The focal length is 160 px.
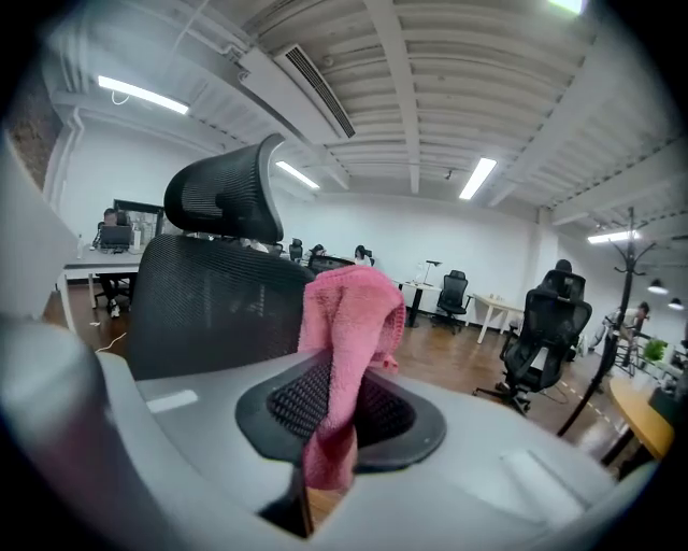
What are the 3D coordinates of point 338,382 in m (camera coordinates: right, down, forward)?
(-0.005, 0.067, 0.087)

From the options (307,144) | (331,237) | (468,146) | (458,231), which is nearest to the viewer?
(468,146)

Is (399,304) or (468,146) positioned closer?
(399,304)

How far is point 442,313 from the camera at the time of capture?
3.079 m

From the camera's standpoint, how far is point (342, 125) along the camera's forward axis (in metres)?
1.609

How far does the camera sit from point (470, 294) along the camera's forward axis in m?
2.807

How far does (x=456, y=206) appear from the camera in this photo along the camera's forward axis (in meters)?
2.859

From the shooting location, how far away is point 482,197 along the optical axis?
8.397 feet

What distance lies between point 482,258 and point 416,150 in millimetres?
2409

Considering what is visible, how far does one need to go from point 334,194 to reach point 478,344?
448.5 cm

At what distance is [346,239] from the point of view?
384.7 centimetres

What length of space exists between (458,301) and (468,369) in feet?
5.056

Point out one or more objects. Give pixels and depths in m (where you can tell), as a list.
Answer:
- pink cloth (345, 322): 0.094 m
- headrest (221, 194)

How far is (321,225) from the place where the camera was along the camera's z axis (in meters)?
4.131

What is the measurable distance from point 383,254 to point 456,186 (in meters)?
2.166

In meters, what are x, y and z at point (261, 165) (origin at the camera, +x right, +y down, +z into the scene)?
(-0.094, -0.119, 0.150)

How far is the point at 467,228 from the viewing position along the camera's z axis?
280.0cm

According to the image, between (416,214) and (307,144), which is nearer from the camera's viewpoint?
(307,144)
